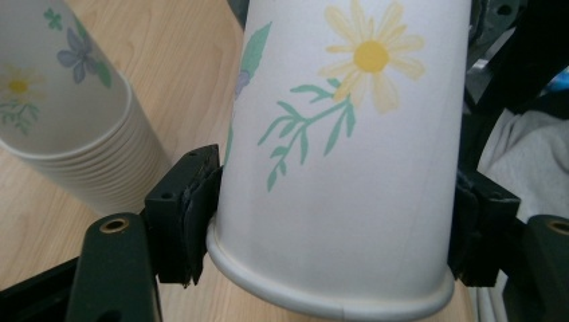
the spot at column 81, row 161 depth (from camera): 0.160 meters
the spot at column 494, row 309 to the spot at column 81, row 161 dist: 0.289 meters
sensor-to-spot at column 494, row 309 distance: 0.209 meters
depth to the spot at column 238, row 297: 0.209 meters
depth of the spot at column 54, row 83: 0.127 meters
dist the spot at column 238, row 297 to the spot at column 187, row 114: 0.176 meters
the spot at column 228, row 121 depth from viewpoint: 0.288 meters
